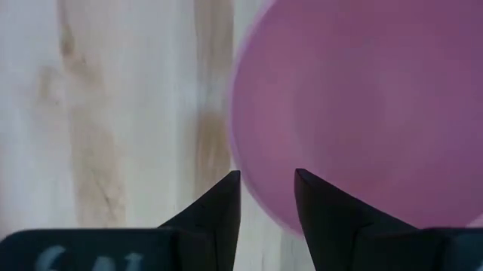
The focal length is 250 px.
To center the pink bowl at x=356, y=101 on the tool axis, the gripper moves three inches to the right and one inch up.
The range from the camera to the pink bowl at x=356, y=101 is seven inches.
